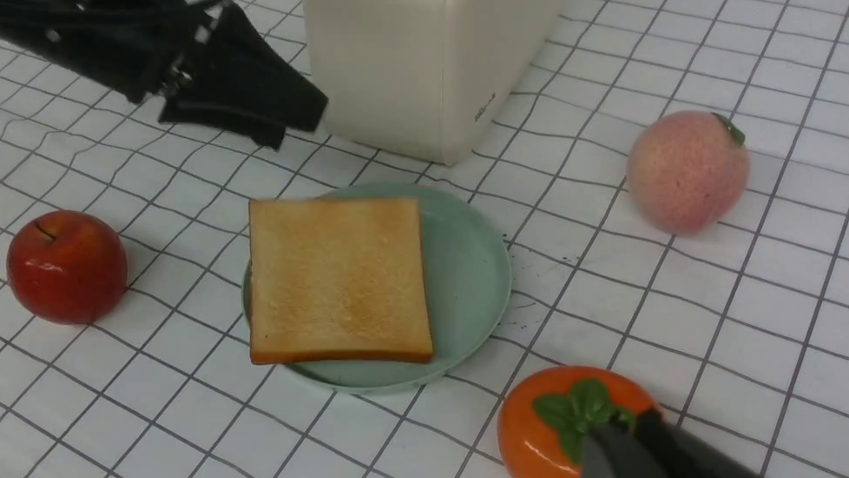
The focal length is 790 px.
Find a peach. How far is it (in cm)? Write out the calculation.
Pixel: (690, 157)
Edges: (654, 123), (723, 214)
Span in the image = sqrt((723 - 654)^2 + (214 - 123)^2) = 114 px
Physical span: about 7.3 cm
Distance = focal length * physical span / span in the image = 790 * 7.3 / 114 = 50.6 cm
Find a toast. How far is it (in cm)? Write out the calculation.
Pixel: (338, 288)
Edges: (251, 281), (424, 280)
Span in the image = sqrt((424 - 251)^2 + (281 - 280)^2) = 173 px
Physical span: about 11.6 cm
Distance = focal length * physical span / span in the image = 790 * 11.6 / 173 = 53.0 cm
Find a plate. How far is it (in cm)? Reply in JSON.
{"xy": [466, 262], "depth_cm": 55.7}
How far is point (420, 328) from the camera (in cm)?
49.6
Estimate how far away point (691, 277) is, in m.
0.523
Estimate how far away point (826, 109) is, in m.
0.599
